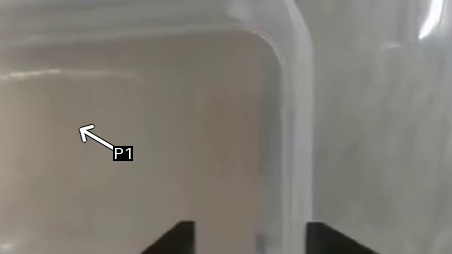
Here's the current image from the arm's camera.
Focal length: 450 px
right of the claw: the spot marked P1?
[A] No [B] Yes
[A]

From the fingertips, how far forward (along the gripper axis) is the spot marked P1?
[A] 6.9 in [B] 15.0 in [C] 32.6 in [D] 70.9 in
[A]

